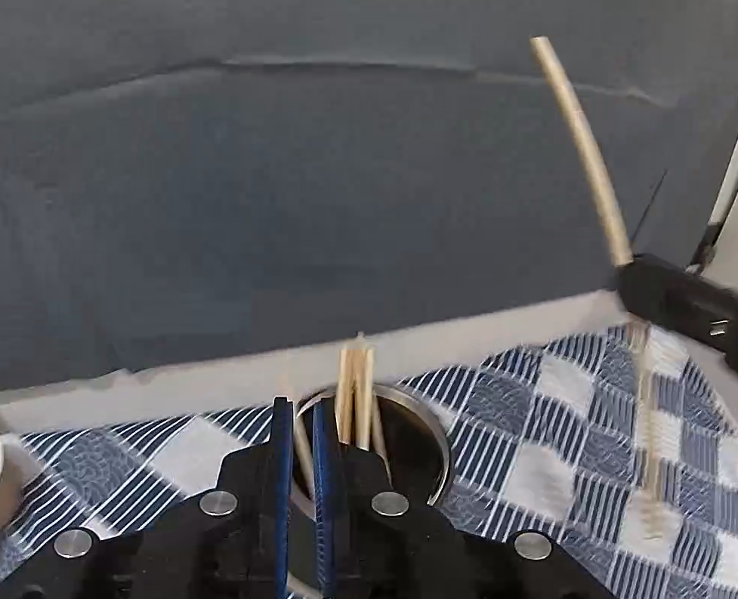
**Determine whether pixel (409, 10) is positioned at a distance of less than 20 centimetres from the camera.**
No

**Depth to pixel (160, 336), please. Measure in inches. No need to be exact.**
The depth is 17 inches.

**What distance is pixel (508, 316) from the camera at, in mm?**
Approximately 612 millimetres.

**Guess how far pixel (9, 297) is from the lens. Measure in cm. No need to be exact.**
The camera is 34 centimetres from pixel (9, 297).

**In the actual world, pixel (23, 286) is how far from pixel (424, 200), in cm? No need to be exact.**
My estimate is 39 centimetres.

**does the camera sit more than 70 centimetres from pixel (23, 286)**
No

